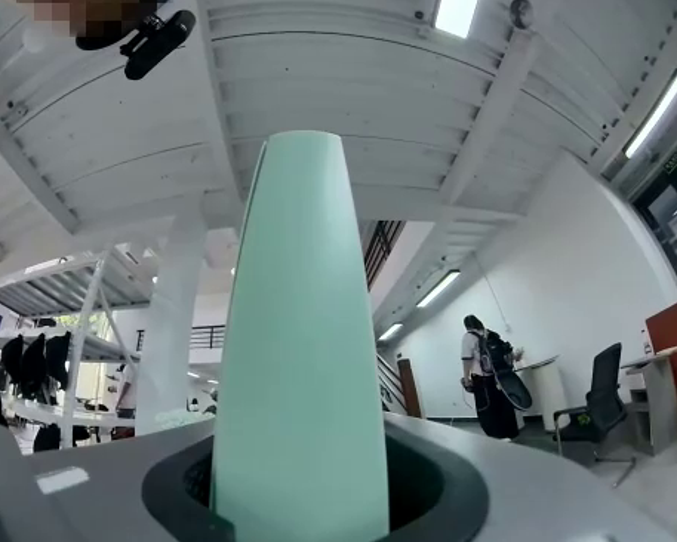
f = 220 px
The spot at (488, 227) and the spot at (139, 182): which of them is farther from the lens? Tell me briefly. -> That would be the spot at (488, 227).
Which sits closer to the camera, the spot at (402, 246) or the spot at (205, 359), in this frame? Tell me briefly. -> The spot at (402, 246) is closer to the camera.
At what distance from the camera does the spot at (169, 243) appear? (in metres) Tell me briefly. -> Close to 1.45 m.
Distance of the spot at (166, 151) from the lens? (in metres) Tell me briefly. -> 1.37 m, roughly.
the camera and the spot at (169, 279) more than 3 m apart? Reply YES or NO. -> NO.
